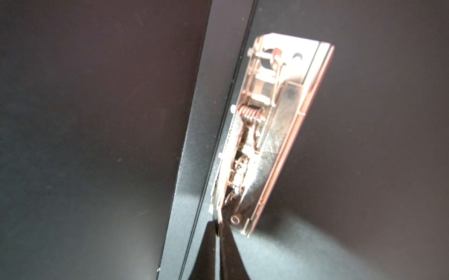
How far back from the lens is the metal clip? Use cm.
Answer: 6.4 cm.
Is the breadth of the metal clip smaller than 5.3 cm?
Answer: Yes.
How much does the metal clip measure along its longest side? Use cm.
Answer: 9.2 cm.
